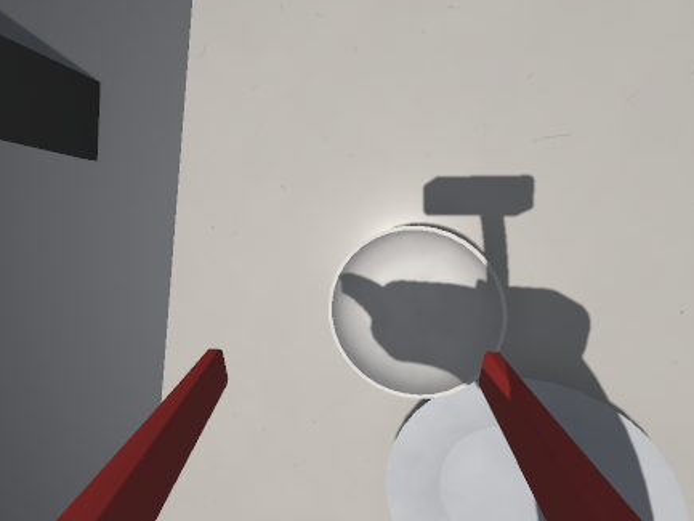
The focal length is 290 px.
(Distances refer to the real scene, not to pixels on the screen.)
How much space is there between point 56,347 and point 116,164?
92.0cm

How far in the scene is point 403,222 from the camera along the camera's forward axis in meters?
0.250

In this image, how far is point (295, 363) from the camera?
28.9cm

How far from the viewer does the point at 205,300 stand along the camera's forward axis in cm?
31.3

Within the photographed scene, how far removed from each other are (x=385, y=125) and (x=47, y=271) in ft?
5.981

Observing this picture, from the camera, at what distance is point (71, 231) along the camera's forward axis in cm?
133.5

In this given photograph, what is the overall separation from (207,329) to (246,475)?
0.163 meters

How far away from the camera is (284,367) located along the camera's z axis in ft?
0.962

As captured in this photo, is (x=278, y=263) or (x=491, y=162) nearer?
(x=491, y=162)

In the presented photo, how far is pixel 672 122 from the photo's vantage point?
0.637ft

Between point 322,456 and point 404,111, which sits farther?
point 322,456

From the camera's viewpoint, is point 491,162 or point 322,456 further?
point 322,456

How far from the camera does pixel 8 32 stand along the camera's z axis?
52.85 inches

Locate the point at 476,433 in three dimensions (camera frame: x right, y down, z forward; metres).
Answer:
(0.111, 0.147, 0.242)

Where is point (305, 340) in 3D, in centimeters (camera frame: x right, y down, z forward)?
(-3.9, 7.8, 28.4)

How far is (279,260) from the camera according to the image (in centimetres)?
28.5

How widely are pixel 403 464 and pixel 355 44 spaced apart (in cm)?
36.5
